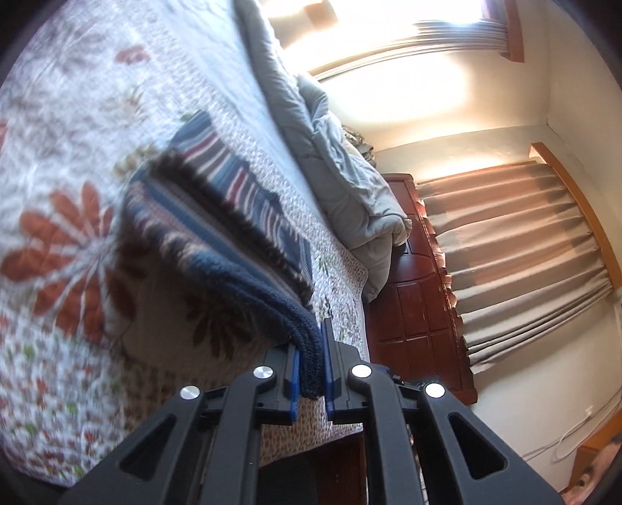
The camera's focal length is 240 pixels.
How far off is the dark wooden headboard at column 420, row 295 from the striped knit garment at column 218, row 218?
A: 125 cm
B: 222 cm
A
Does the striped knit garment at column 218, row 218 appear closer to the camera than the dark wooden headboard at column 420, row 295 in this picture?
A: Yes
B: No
A
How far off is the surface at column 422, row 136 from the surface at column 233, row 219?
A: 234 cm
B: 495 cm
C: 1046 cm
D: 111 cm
A
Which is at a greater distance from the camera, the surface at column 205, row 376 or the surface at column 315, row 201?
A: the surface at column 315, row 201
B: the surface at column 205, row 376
A
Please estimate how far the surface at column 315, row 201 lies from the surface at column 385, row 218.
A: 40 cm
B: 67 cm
A
